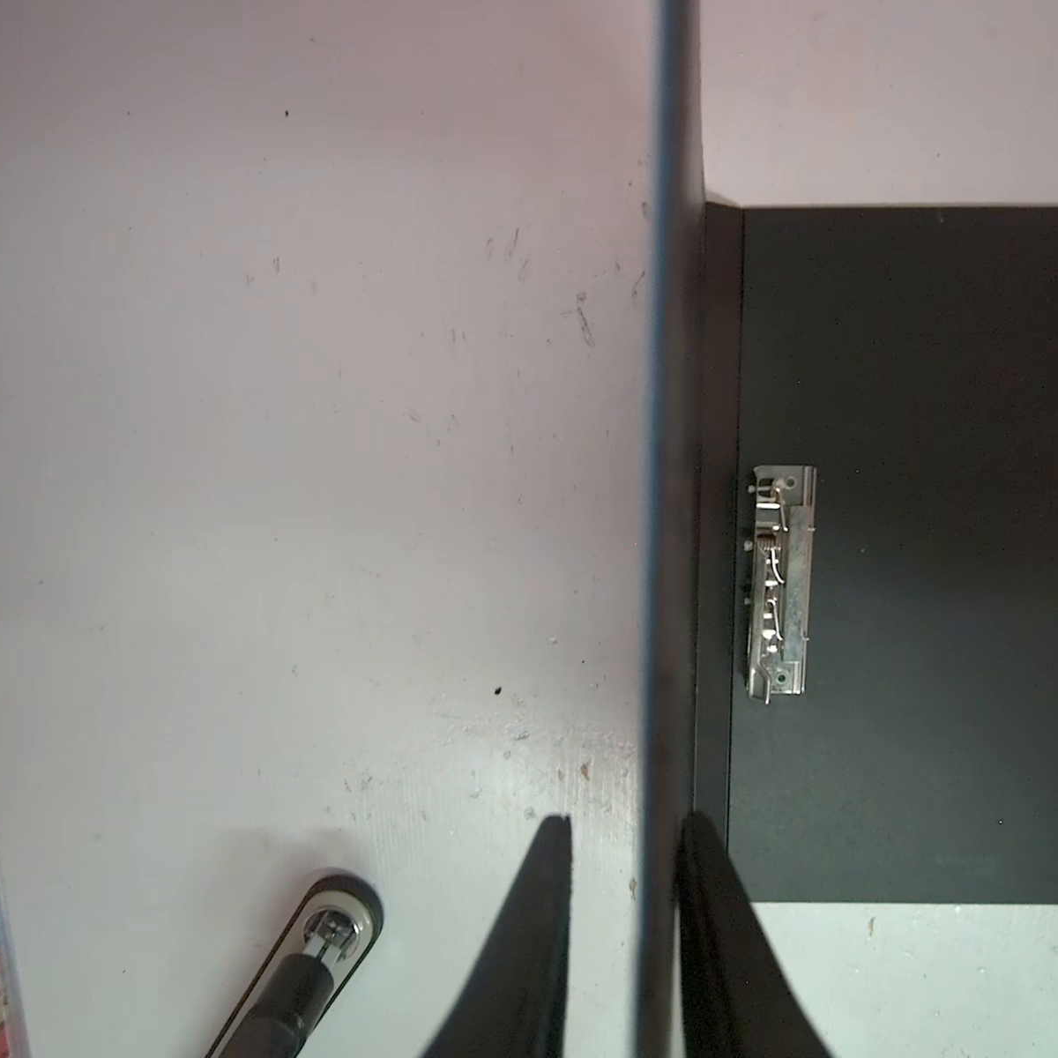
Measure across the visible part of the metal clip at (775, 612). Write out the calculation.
Physical size ≈ 10.1 cm
Edges: (771, 694), (783, 465)
Size in pixels = √((783 - 771)² + (694 - 465)²) = 229 px
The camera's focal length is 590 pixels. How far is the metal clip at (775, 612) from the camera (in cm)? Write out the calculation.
Distance = focal length · physical size / size in pixels = 590 · 10.1 / 229 = 26.0 cm
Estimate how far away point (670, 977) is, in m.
0.287
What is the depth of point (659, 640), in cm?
28.2
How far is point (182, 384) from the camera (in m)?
0.269
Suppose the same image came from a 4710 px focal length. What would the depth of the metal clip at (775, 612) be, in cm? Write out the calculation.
Distance = focal length · physical size / size in pixels = 4710 · 10.1 / 229 = 207.7 cm
